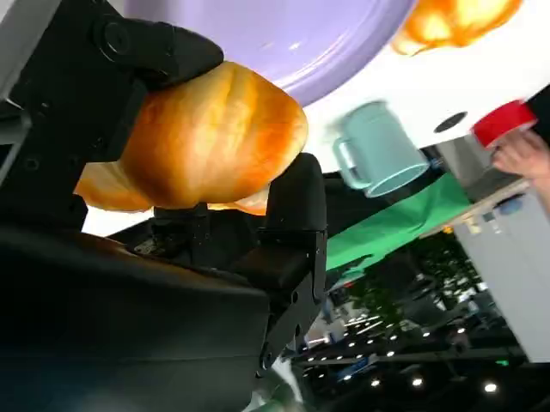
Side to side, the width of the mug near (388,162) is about 8.6 cm.
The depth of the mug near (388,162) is 37.0 cm.
